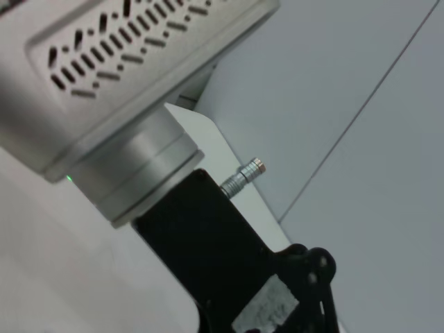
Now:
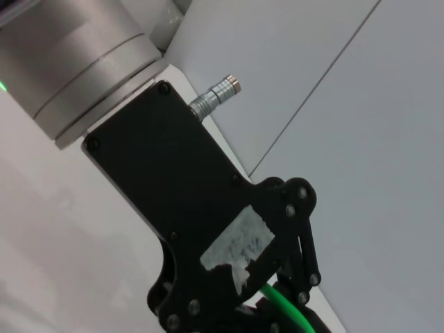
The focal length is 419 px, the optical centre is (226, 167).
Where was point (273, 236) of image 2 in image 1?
[297, 302]
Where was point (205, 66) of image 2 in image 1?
[233, 116]
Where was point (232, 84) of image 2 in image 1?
[257, 166]
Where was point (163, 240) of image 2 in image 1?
[199, 306]
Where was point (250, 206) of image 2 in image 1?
[275, 275]
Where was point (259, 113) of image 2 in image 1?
[287, 162]
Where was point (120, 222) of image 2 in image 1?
[156, 274]
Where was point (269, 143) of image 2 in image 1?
[297, 192]
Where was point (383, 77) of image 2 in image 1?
[405, 131]
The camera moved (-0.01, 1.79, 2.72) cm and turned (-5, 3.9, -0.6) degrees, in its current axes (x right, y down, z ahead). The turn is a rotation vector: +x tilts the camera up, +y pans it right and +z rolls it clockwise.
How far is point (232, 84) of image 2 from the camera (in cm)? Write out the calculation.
Same point in image 1: (257, 166)
Lens distortion: small
Corrected for the turn = (257, 166) rotated by (5, -3.9, 0.6) degrees = (229, 130)
Disparity in y = 130 - 84 = 46 px
Pixels from centre = 130 - 167 = -37 px
Depth = (focal length * move down - pixels from centre * move ahead) / disparity = (419 * 1.79 - (-37) * 2.72) / 46 = (750.01 - (-100.64)) / 46 = 850.65 / 46 = 18.5 cm
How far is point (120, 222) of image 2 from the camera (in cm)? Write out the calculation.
Same point in image 1: (156, 274)
Lens distortion: small
Corrected for the turn = (156, 274) rotated by (5, -3.9, 0.6) degrees = (127, 236)
Disparity in y = 236 - 222 = 14 px
Pixels from centre = 236 - 167 = 69 px
Depth = (focal length * move down - pixels from centre * move ahead) / disparity = (419 * 1.79 - 69 * 2.72) / 14 = (750.01 - 187.68) / 14 = 562.33 / 14 = 40.2 cm
